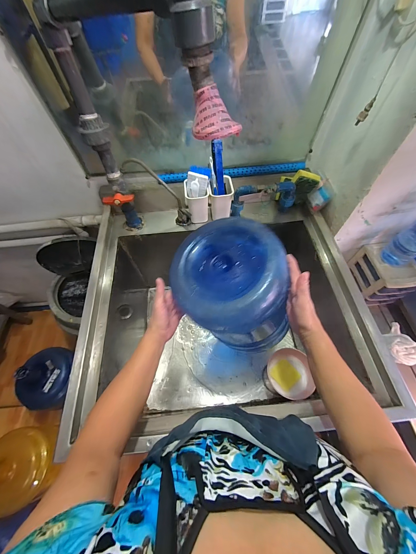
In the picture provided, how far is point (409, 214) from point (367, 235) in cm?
11.1

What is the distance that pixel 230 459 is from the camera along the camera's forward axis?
24.3cm

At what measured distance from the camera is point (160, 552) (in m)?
0.159

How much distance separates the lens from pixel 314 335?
1.312ft

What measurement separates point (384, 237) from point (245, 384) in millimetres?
704

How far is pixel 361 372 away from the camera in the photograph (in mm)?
516

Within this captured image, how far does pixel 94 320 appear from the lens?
56.5cm

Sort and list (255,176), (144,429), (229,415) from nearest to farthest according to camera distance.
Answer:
(229,415) < (144,429) < (255,176)

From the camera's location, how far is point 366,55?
0.497 metres

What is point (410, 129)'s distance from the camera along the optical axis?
1.383 ft

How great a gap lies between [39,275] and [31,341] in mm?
464

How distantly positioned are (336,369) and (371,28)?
0.716 meters

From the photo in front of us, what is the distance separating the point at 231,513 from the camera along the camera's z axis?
0.191 m

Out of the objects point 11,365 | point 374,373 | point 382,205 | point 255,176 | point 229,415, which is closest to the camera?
point 229,415

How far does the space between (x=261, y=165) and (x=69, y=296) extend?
1.002 metres

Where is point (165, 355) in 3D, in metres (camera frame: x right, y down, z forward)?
(-0.176, 0.323, 0.903)

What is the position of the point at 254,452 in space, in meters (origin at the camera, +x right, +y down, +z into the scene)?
(0.054, 0.204, 0.256)

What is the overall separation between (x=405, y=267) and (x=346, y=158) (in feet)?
1.330

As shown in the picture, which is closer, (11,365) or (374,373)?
(374,373)

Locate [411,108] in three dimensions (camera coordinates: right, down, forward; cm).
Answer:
(38.1, -31.6, 41.1)

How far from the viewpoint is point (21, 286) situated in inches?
55.84

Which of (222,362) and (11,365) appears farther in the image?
(11,365)
